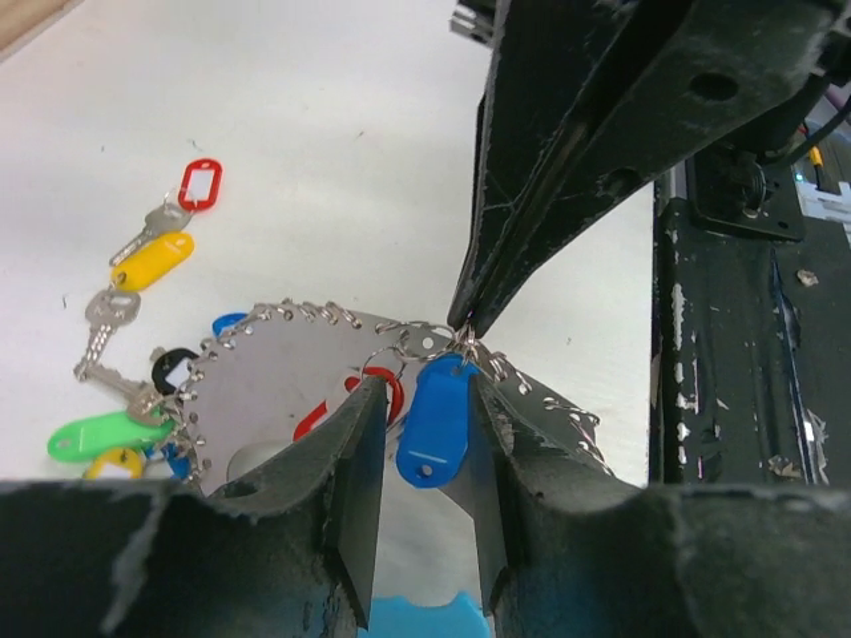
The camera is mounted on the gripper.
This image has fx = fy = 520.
1. From the camera's perspective, is 'to the right of the blue tag seen at (432,444)' a wrong description of where the red tag seen at (202,176) is?
yes
2. Nudging the green tag seen at (84,439) sideways with fingers on its right side in the camera's view: away from the gripper or toward the gripper?
away from the gripper
3. Were the photo printed and hung upside down on a wall, which of the red tag seen at (202,176) or the green tag seen at (84,439) would be seen nearer the ceiling?
the green tag
4. To spot the green tag seen at (84,439) near the end of an edge-to-edge sweep of the photo, should the sweep begin at the left or right edge?
right
5. If the camera were pointing due south, would the blue tag seen at (432,444) be west or east of the red tag seen at (202,176)?
west
6. If the camera fired its flash, would the blue tag seen at (432,444) catch more of that light than the red tag seen at (202,176)?
yes
